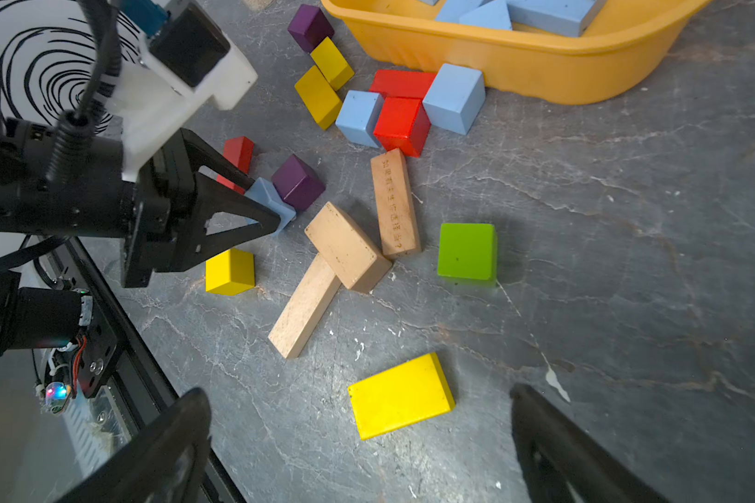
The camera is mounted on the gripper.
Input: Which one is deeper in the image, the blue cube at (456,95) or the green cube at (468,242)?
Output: The blue cube.
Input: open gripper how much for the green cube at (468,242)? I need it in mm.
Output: 31 millimetres.
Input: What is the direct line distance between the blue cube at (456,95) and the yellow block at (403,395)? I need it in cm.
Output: 18.1 centimetres.
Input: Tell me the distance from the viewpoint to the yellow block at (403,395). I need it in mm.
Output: 186 millimetres.
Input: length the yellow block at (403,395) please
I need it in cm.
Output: 6.2 centimetres.
